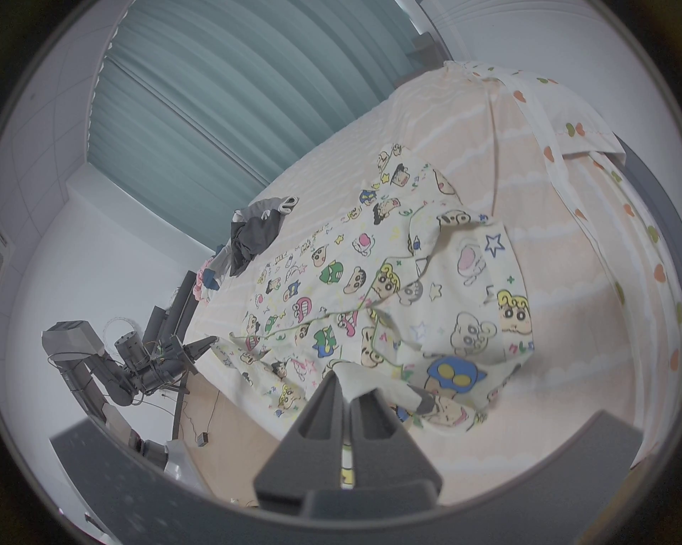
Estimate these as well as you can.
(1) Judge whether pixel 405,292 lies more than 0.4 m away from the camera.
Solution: No
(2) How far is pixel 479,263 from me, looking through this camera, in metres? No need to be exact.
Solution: About 0.18 m
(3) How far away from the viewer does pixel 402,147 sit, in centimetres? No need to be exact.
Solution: About 30 cm
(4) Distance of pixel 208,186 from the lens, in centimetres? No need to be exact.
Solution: About 159 cm
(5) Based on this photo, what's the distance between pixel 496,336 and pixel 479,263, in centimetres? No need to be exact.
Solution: About 8 cm
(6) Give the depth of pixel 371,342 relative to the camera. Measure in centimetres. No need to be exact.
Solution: About 20 cm
